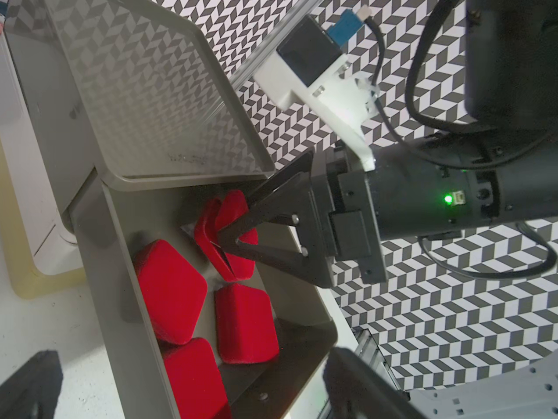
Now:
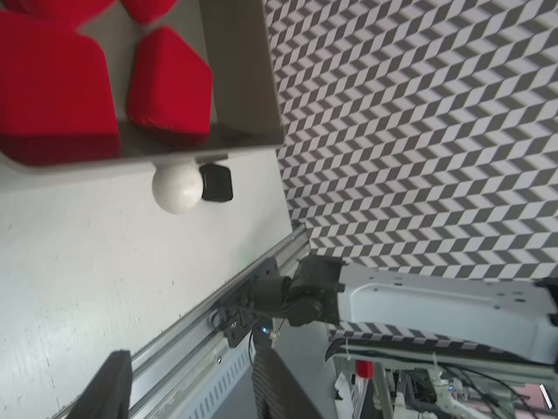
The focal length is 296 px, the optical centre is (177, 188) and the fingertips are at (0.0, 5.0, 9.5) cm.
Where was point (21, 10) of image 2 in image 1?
[171, 347]
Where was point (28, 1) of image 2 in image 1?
[172, 338]
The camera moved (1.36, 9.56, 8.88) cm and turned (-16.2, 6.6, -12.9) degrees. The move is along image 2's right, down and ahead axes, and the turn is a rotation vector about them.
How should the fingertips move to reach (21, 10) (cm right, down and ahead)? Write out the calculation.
Same point in image 1: (171, 347)
Lens distortion: small, but non-square pixels can throw off triangulation
Estimated depth ≈ 12.3 cm
Right of the camera ≈ -6.5 cm
Down from the camera ≈ -7.0 cm
Offset = (right, down, depth) - fingertips = (-6.5, -7.0, 12.3) - (0.0, 5.0, 9.5) = (-6.5, -12.0, 2.8) cm
Would the fingertips close on that exact spot? no
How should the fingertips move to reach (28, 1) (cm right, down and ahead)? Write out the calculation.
Same point in image 1: (172, 338)
Lens distortion: small, but non-square pixels can throw off triangulation
Estimated depth ≈ 11.9 cm
Right of the camera ≈ -6.1 cm
Down from the camera ≈ -7.1 cm
Offset = (right, down, depth) - fingertips = (-6.1, -7.1, 11.9) - (0.0, 5.0, 9.5) = (-6.1, -12.1, 2.4) cm
Would the fingertips close on that exact spot? no
